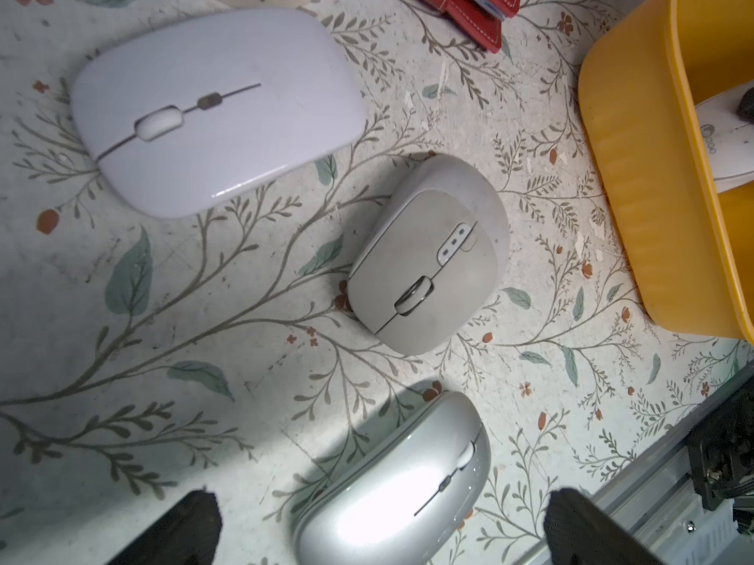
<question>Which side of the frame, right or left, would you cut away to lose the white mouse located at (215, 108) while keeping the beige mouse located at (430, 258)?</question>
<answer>left</answer>
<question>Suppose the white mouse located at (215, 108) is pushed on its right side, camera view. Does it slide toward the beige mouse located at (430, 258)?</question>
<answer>no</answer>
